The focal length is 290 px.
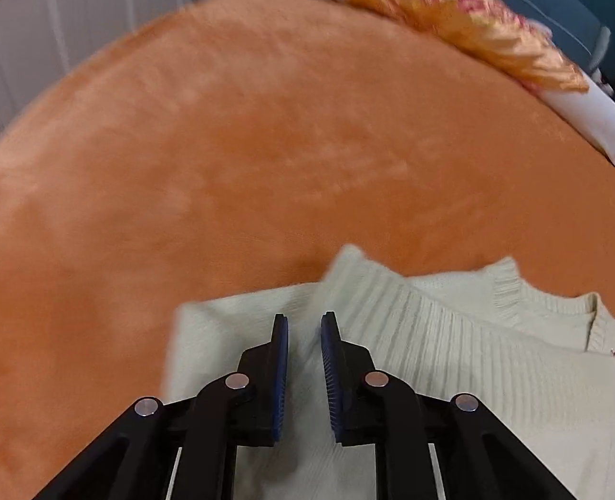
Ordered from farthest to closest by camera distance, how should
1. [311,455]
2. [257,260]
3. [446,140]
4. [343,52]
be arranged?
[343,52] → [446,140] → [257,260] → [311,455]

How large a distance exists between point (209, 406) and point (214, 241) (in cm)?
11.3

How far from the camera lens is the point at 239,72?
27.1 cm

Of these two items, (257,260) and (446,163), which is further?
(446,163)

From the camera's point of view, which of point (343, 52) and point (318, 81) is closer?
point (318, 81)

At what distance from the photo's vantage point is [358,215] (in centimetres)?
19.6

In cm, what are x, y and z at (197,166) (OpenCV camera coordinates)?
(-7.7, -5.8, 19.1)

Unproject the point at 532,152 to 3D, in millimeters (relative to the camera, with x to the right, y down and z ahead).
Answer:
(328, -141, 320)

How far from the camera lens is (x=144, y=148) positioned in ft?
0.631

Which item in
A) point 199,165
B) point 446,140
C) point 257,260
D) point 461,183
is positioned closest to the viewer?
point 257,260

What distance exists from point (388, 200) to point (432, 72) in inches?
13.38

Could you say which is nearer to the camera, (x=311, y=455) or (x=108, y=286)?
(x=311, y=455)

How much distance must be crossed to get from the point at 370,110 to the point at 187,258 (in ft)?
0.741

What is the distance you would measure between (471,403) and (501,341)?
11.2 cm

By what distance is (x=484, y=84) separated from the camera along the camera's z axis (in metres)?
0.433

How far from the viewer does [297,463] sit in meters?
0.102

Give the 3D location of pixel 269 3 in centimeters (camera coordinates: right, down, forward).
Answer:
(-8.1, -55.0, 48.3)

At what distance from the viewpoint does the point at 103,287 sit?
13.5 centimetres

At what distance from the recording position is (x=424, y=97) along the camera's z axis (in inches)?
12.57

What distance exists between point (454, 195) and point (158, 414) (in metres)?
0.250

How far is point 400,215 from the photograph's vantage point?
20.3 centimetres

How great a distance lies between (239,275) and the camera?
157 millimetres

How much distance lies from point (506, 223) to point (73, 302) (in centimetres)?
33.3
